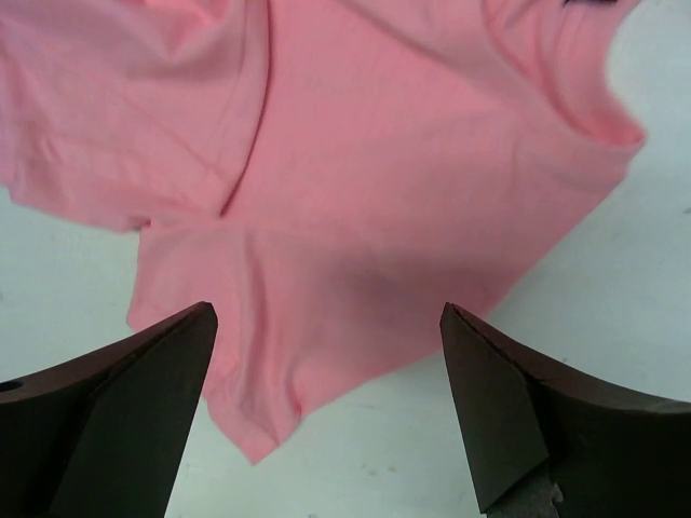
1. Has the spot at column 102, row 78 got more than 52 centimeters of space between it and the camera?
nope
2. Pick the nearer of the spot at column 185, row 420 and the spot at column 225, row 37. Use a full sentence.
Checking the spot at column 185, row 420 against the spot at column 225, row 37, the one with less depth is the spot at column 185, row 420.
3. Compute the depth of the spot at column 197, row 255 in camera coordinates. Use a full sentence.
Along the camera's viewing axis, the spot at column 197, row 255 is 27.4 centimeters out.
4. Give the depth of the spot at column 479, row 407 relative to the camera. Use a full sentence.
From the lens, the spot at column 479, row 407 is about 11.0 centimeters away.
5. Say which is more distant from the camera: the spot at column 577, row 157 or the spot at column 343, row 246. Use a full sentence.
Of the spot at column 577, row 157 and the spot at column 343, row 246, the more distant from the viewpoint is the spot at column 343, row 246.
